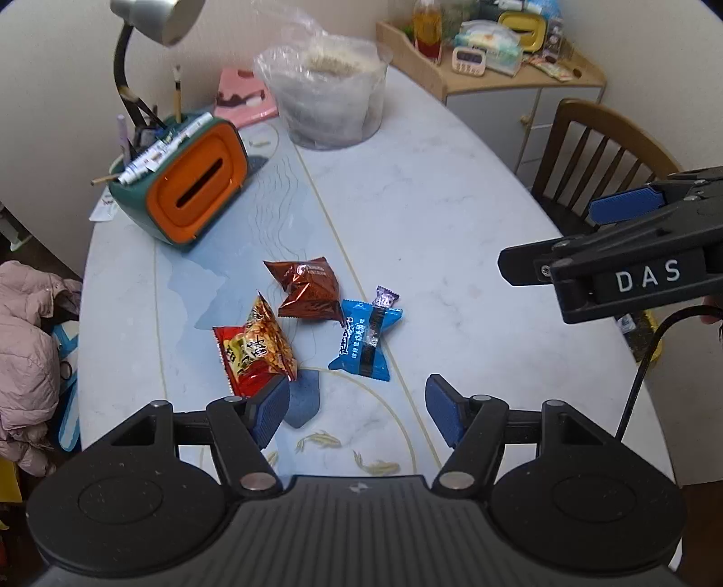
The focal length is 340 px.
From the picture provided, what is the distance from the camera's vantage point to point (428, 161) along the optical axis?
526 mm

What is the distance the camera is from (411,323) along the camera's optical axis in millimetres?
402

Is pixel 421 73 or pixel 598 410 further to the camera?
pixel 421 73

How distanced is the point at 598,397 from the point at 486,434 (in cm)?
38.1

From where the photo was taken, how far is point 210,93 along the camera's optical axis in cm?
71.2

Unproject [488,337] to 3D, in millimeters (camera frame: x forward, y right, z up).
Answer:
(385, 156, -43)

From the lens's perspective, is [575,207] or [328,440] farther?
[575,207]

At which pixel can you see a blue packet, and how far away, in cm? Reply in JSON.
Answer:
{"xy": [366, 344], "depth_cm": 35.9}

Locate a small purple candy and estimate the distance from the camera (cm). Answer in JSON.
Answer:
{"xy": [385, 296], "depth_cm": 41.0}

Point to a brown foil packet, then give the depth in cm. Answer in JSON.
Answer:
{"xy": [306, 294], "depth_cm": 37.2}

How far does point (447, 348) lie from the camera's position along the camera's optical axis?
1.258 ft

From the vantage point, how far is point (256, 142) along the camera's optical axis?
596 millimetres

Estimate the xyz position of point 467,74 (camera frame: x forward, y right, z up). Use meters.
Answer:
(0.622, 0.251, 0.521)

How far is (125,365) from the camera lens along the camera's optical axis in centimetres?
40.4

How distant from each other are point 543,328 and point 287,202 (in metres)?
0.41

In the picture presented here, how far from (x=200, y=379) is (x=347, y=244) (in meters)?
0.27

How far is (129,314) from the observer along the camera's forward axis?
44.1 centimetres

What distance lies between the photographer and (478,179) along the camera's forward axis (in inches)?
19.68

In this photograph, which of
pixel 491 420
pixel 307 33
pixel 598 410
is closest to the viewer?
pixel 491 420

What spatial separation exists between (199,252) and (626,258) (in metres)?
0.52
